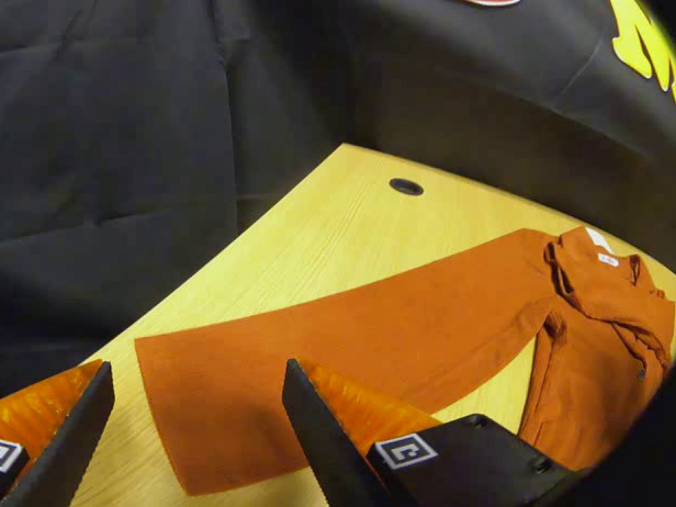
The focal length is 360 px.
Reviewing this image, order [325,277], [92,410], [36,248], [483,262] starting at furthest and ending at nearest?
[36,248]
[483,262]
[325,277]
[92,410]

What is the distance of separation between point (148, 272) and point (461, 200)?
0.577m

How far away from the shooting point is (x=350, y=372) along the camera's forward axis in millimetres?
227

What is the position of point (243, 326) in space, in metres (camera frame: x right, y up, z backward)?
(-0.066, -0.061, -0.246)

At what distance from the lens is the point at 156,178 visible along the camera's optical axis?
0.523 meters

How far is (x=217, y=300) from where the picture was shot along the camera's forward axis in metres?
0.267

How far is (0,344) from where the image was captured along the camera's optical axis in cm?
44.1

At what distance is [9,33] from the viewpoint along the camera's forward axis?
0.230 metres

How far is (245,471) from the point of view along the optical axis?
0.153 m

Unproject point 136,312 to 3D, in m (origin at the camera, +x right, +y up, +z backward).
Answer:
(-0.406, -0.149, -0.632)

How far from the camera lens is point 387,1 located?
1.344ft

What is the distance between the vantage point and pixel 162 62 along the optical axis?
1.402ft

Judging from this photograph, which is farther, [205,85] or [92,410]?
[205,85]

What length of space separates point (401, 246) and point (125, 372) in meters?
0.294

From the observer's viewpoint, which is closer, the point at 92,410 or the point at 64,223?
the point at 92,410

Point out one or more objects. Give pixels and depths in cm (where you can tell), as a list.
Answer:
- wooden desk (338,232): 38.4 cm
- orange sleeve (338,340): 25.0 cm
- garment (590,340)

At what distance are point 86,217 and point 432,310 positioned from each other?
539 millimetres

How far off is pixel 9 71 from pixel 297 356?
56.2cm
